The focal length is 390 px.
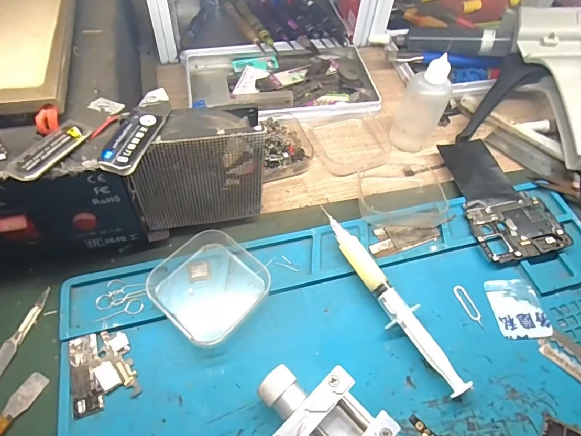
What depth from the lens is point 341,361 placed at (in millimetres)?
238

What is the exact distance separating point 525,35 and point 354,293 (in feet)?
0.949

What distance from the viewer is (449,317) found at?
0.845ft

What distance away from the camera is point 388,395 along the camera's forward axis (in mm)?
228

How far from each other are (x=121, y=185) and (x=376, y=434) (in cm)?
18.6

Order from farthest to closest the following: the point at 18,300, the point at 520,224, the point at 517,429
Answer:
the point at 520,224 → the point at 18,300 → the point at 517,429

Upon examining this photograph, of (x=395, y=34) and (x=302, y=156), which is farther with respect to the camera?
(x=395, y=34)

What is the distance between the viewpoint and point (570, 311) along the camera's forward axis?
266 millimetres

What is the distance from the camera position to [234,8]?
426 mm

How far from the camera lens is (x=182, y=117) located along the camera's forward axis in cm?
22.3

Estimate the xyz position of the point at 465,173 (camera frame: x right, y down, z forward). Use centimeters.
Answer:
(14.4, -3.7, 32.1)

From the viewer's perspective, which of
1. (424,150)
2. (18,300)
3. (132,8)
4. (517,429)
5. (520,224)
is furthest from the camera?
(132,8)

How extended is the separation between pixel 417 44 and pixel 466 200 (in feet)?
0.621

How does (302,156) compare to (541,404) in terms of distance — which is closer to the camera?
(541,404)

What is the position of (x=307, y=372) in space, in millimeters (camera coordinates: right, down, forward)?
(10, 92, 232)

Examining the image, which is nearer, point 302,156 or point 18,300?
point 18,300

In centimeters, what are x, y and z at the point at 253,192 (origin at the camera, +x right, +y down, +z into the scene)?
(-2.6, -1.7, 26.6)

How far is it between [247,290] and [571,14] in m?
0.371

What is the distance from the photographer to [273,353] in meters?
0.238

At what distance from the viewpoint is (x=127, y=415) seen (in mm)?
212

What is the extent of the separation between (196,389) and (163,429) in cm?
2.6

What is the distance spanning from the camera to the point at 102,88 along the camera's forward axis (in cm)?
23.4

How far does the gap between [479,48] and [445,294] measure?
0.860 feet
